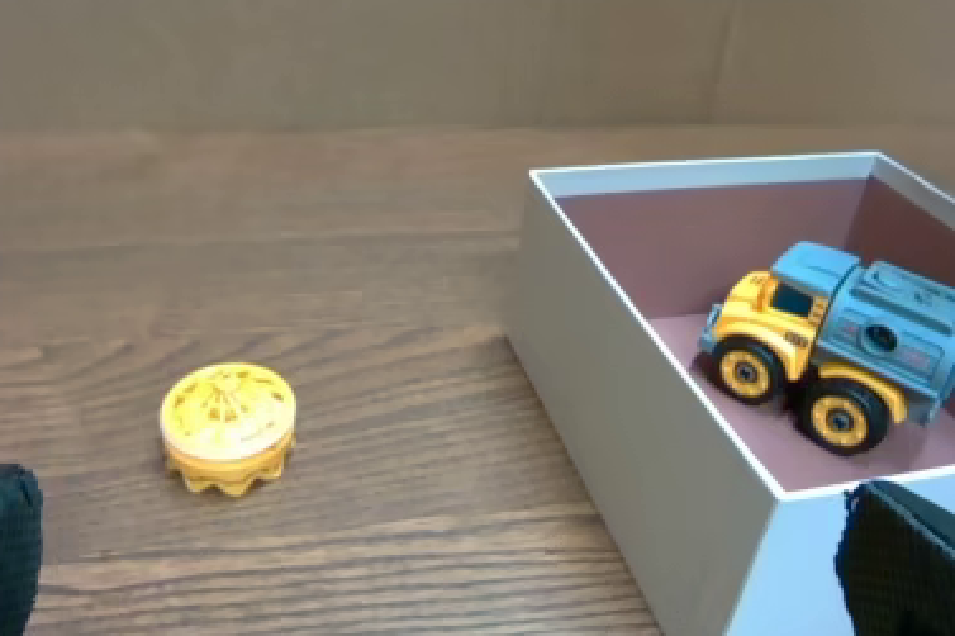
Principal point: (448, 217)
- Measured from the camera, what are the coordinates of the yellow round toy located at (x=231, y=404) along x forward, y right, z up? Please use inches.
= [12.5, -3.2, -2.8]
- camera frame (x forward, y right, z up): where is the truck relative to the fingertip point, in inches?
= [9.8, 6.6, -0.6]
